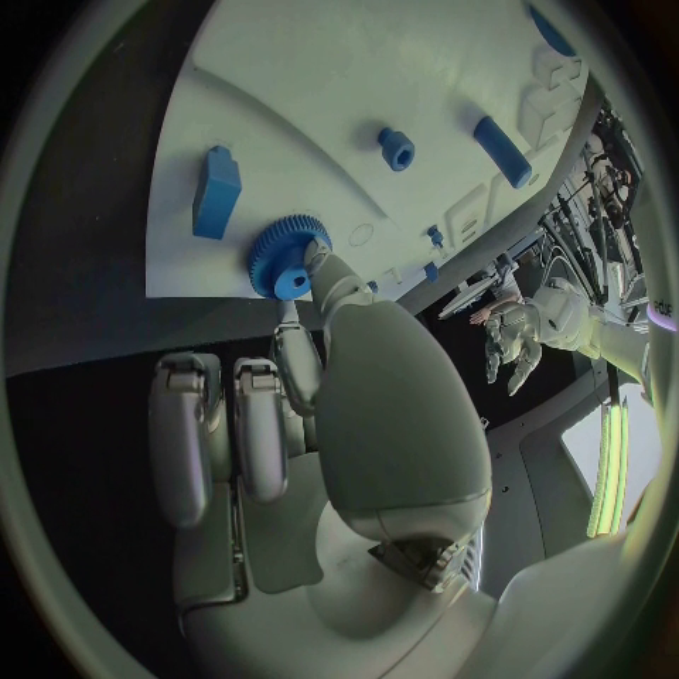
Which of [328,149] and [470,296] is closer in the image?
[328,149]

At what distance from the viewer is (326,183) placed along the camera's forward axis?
3.72 inches

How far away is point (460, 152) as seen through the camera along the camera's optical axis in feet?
0.286

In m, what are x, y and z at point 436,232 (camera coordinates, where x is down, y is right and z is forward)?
(-0.094, 0.112, 0.181)

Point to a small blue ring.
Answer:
(396, 149)

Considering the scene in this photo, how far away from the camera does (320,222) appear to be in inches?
4.57

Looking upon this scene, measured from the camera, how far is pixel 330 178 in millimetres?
93

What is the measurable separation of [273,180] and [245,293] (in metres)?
0.088

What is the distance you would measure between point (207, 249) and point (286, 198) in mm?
52

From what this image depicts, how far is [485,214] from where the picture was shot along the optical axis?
19.3 cm

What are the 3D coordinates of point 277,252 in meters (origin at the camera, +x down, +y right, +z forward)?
(-0.042, -0.034, 0.108)

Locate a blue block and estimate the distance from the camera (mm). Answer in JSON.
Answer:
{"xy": [214, 191], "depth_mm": 48}

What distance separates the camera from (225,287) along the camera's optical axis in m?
0.129

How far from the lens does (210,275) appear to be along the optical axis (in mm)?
110

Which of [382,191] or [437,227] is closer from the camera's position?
[382,191]

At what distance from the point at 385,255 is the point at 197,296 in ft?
0.600

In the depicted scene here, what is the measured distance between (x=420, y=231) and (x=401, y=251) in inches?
1.19

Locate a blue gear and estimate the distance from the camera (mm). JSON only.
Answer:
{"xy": [287, 256], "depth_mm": 110}

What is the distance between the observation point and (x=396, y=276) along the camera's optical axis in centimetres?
23.4

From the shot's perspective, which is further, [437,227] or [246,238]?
[437,227]
